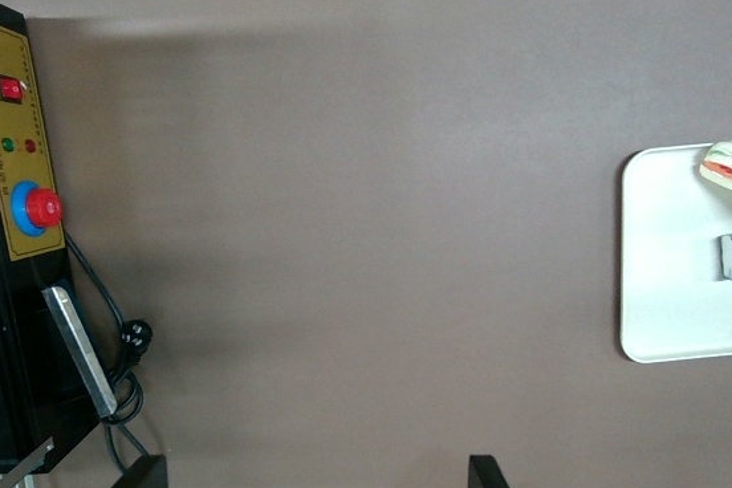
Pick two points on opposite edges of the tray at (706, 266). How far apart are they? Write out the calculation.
Real size ≈ 25.6 cm
Edge pixels: (706, 145), (706, 356)
Size in pixels = 356 − 145 = 211 px
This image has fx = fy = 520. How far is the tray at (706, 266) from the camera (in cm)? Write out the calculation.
Distance from the camera = focal length × real size ÷ size in pixels = 520 × 25.6 ÷ 211 = 63.1 cm
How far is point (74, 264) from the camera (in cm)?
59.2
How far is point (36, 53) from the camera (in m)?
0.550
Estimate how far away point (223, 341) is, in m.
0.622
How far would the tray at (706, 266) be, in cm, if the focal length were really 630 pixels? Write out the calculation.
Distance from the camera = focal length × real size ÷ size in pixels = 630 × 25.6 ÷ 211 = 76.4 cm
